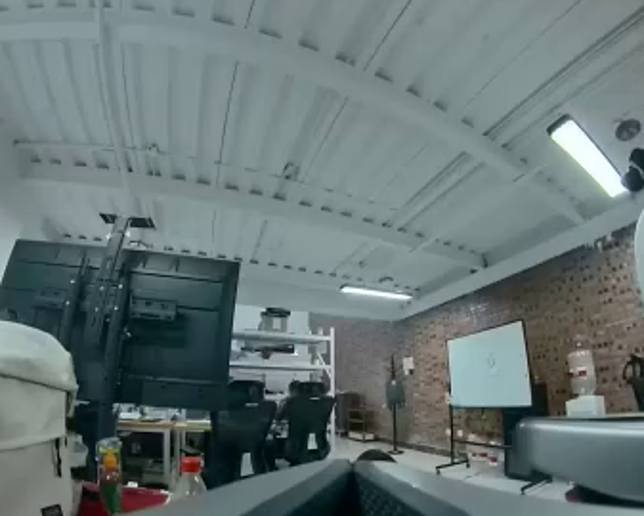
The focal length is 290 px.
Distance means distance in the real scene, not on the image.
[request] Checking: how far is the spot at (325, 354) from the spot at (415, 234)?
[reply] A string stretched from the spot at (325, 354) to the spot at (415, 234) would measure 8.0 ft.
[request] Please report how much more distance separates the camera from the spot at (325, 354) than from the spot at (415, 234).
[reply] The difference in camera distance, the spot at (325, 354) minus the spot at (415, 234), is 3.1 ft.
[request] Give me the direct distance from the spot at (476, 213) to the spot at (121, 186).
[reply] Going straight from the spot at (476, 213) to the spot at (121, 186) covers 11.9 ft.
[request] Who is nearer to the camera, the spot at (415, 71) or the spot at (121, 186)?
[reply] Measured from the camera, the closer of the spot at (415, 71) and the spot at (121, 186) is the spot at (415, 71).
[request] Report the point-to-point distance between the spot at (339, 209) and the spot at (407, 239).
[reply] Straight-line distance, the spot at (339, 209) to the spot at (407, 239): 3.3 ft.
